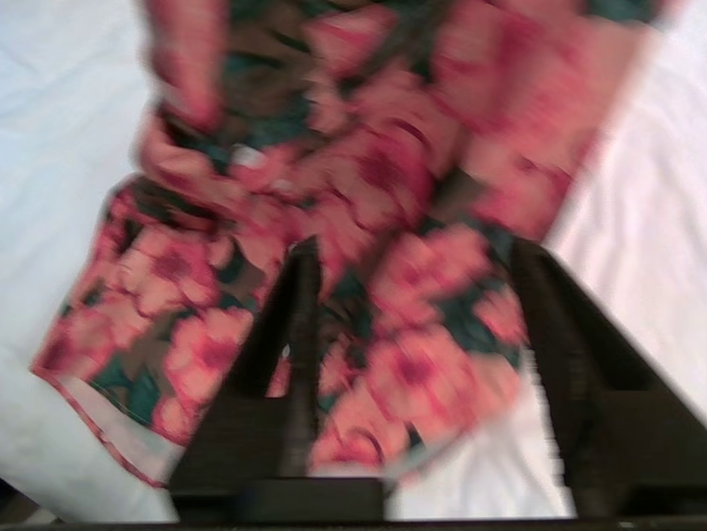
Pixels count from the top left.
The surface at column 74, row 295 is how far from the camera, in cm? ~51.0 centimeters
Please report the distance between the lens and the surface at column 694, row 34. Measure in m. ~0.618 meters
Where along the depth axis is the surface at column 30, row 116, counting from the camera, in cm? ~58.1 centimeters
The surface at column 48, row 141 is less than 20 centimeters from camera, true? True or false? False
